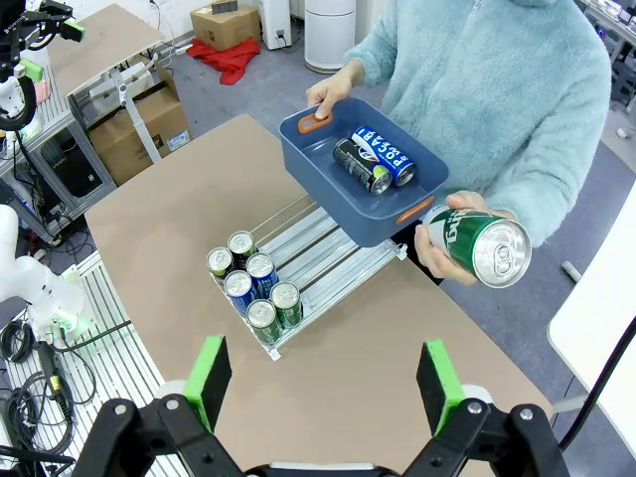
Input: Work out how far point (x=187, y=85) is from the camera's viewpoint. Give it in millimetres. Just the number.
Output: 2571
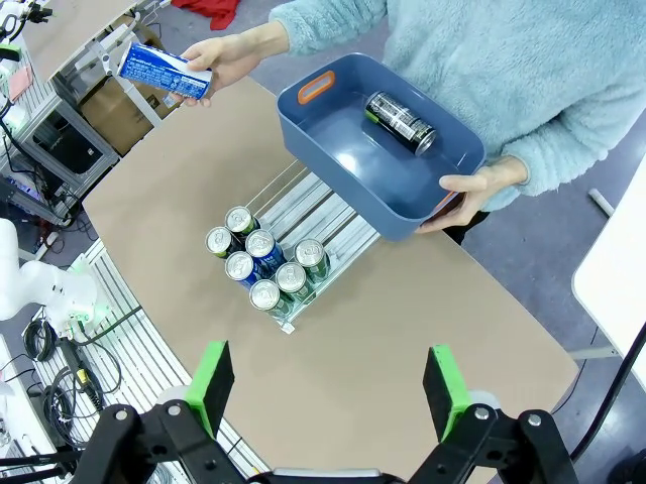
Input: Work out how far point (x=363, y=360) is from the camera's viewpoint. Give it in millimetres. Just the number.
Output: 686
